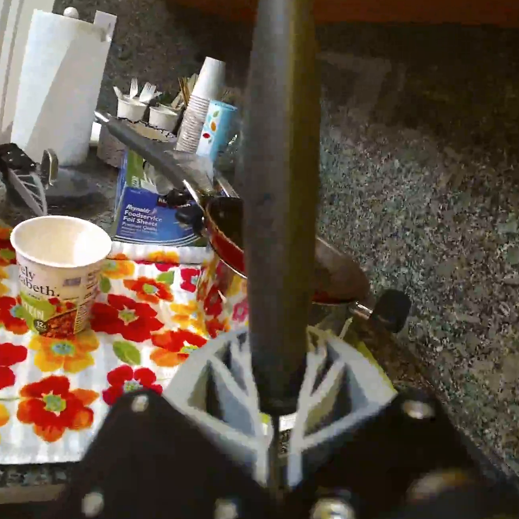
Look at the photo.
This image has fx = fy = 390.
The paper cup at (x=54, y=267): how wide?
0.073 m
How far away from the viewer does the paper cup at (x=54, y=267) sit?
0.316 m
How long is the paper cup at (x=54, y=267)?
0.115 m
